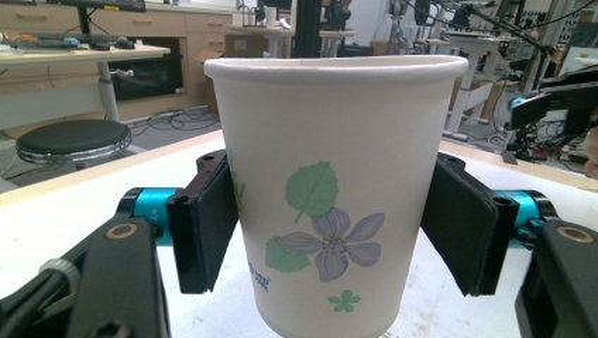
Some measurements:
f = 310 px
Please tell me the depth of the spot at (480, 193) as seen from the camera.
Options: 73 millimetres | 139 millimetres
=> 73 millimetres
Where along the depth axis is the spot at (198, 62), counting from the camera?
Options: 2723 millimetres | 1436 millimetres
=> 2723 millimetres
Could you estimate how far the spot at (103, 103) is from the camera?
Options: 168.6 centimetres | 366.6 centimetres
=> 168.6 centimetres
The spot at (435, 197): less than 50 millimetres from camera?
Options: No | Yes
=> No
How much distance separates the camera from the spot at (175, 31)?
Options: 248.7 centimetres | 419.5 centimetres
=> 248.7 centimetres
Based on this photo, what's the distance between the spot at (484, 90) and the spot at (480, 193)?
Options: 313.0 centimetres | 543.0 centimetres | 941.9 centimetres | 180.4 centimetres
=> 313.0 centimetres
